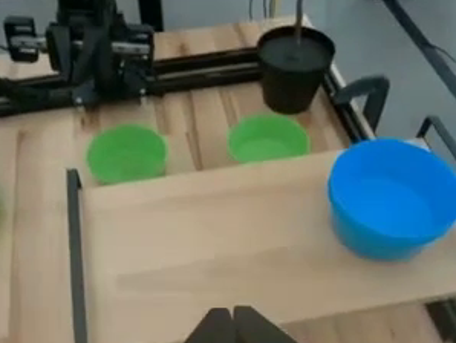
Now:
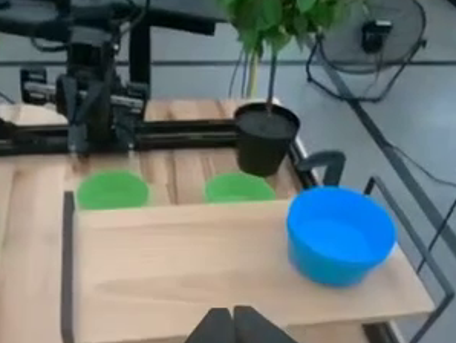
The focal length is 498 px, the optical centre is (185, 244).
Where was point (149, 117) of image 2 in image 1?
[159, 54]
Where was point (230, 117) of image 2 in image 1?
[252, 45]
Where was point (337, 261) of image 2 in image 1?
[391, 236]
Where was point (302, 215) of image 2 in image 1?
[346, 178]
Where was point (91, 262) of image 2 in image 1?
[104, 252]
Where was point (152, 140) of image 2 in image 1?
[165, 81]
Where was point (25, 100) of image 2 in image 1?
[14, 57]
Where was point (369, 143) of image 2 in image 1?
[408, 45]
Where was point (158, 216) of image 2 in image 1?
[176, 188]
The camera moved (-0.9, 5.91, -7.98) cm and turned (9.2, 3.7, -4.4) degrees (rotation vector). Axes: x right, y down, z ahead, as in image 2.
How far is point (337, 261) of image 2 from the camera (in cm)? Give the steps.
In image 1: (391, 236)
Lens distortion: small
With the camera's turn undone = (391, 236) rotated by (-9.2, -3.7, 4.4) degrees = (354, 330)
Disparity in y = 330 - 261 = 69 px
Pixels from centre = 330 - 244 = 86 px
Depth = (focal length × move down - pixels from centre × move ahead) / disparity = (498 × 5.91 - 86 × (-7.98)) / 69 = (2943.18 - (-686.28)) / 69 = 3629.46 / 69 = 52.6 cm
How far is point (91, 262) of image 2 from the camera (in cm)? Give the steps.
In image 1: (104, 252)
Lens distortion: small
With the camera's turn undone = (104, 252) rotated by (-9.2, -3.7, 4.4) degrees = (66, 326)
Disparity in y = 326 - 262 = 64 px
Pixels from centre = 326 - 244 = 82 px
Depth = (focal length × move down - pixels from centre × move ahead) / disparity = (498 × 5.91 - 82 × (-7.98)) / 64 = (2943.18 - (-654.36)) / 64 = 3597.54 / 64 = 56.2 cm
